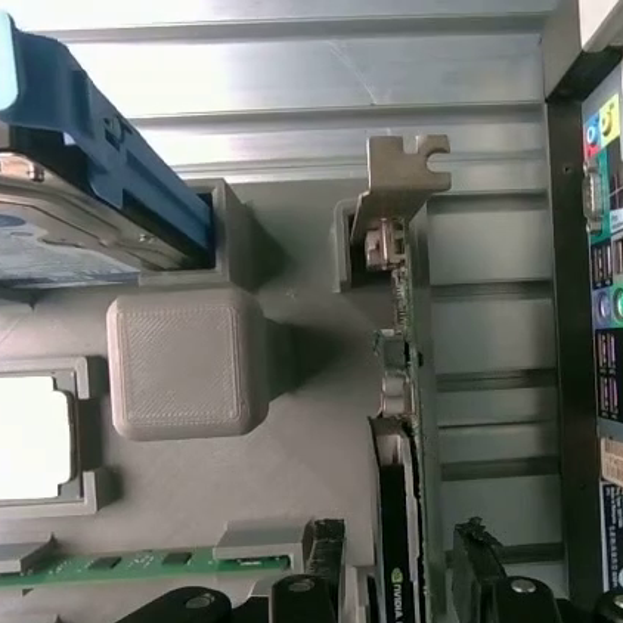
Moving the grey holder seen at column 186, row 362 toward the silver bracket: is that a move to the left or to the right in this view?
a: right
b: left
a
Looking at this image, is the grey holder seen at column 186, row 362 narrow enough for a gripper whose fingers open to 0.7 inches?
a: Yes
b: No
b
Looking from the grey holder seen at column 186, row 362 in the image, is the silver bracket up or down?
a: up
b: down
a
